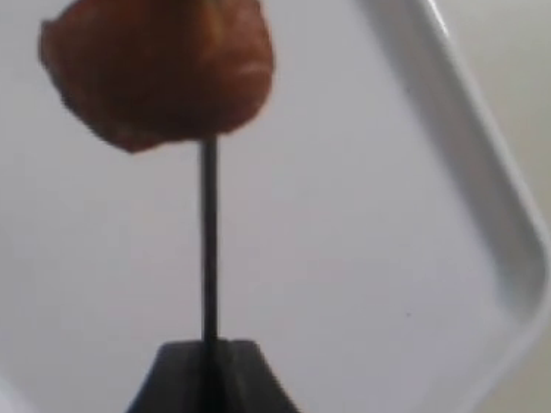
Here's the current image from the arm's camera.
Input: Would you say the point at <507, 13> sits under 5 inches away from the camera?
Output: nope
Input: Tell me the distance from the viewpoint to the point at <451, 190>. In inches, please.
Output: around 10.5 inches
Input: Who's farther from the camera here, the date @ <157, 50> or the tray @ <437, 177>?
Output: the tray
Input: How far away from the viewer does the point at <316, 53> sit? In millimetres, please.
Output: around 233 millimetres
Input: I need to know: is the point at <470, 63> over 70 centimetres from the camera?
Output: nope
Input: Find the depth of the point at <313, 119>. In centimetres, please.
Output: around 23.4 centimetres
